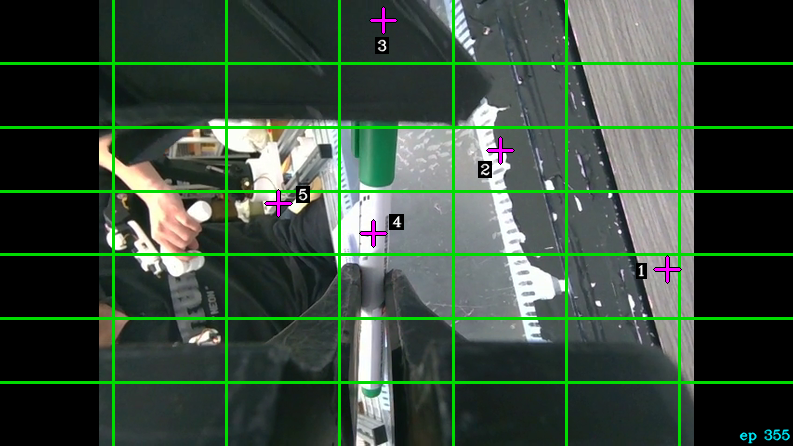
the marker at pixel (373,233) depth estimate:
0.13 m
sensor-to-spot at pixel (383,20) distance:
0.08 m
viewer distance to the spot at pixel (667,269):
0.31 m
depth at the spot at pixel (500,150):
0.43 m
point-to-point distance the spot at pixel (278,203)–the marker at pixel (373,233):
0.95 m
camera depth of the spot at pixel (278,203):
1.03 m
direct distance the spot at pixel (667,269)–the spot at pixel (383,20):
0.31 m
